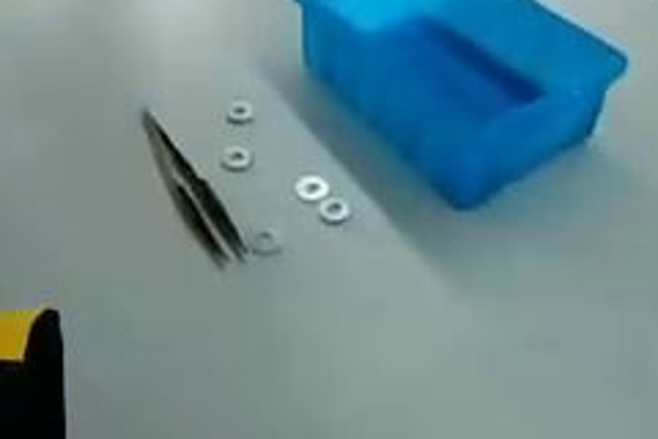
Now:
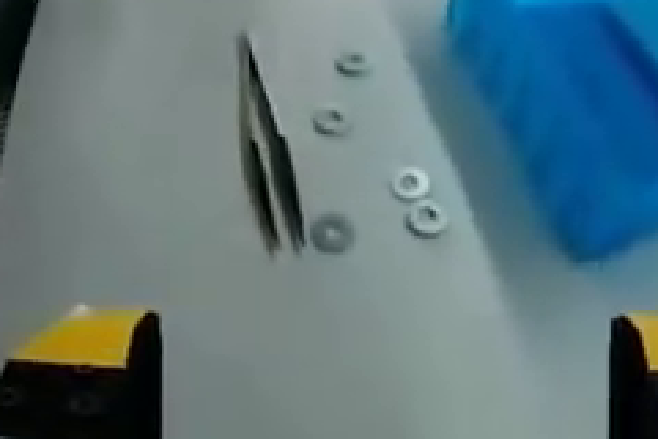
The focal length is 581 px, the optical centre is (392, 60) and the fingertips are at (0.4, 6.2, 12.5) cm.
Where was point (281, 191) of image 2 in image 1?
[215, 219]
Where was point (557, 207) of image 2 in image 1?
[433, 173]
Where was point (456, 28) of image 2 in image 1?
[315, 64]
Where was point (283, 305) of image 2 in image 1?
[236, 306]
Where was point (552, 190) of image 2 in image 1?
[425, 163]
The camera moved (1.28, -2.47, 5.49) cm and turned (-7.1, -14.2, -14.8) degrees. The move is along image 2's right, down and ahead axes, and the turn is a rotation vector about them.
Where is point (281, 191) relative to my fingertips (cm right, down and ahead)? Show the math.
Match in image 1: (215, 219)
Lens distortion: large, but it has little effect on this depth
Without the rotation = (215, 219) rotated by (7.1, 14.2, 14.8) degrees = (342, 110)
Shift in y = 110 − 191 = -81 px
Pixels from centre = 110 − 60 = 50 px
Depth = (focal length × move down − pixels from centre × move ahead) ÷ shift = (581 × (-2.47) − 50 × 5.49) ÷ (-81) = (-1435.07 − 274.5) ÷ (-81) = -1709.57 ÷ (-81) = 21.1 cm
Right of the camera ≈ -4.1 cm
Down from the camera ≈ 4.9 cm
From the fingertips = (right, down, depth) − fingertips = (-4.1, 4.9, 21.1) − (0.4, 6.2, 12.5) = (-4.5, -1.3, 8.6) cm
Between the fingers? no
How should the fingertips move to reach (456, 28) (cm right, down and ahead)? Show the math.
Match in image 1: (315, 64)
Lens distortion: small
Without the rotation = (315, 64) rotated by (7.1, 14.2, 14.8) degrees = (469, -9)
Shift in y = -9 − 28 = -37 px
Pixels from centre = -9 − 60 = -69 px
Depth = (focal length × move down − pixels from centre × move ahead) ÷ shift = (581 × (-2.47) − (-69) × 5.49) ÷ (-37) = (-1435.07 − (-378.81)) ÷ (-37) = -1056.26 ÷ (-37) = 28.5 cm
Right of the camera = (x − centre x) × depth ÷ focal length = (456 − 392) × 28.5 ÷ 581 = 3.1 cm
Down from the camera = (y − centre y) × depth ÷ focal length = (28 − 60) × 28.5 ÷ 581 = -1.6 cm
From the fingertips = (right, down, depth) − fingertips = (3.1, -1.6, 28.5) − (0.4, 6.2, 12.5) = (2.7, -7.8, 16.0) cm
Between the fingers? no
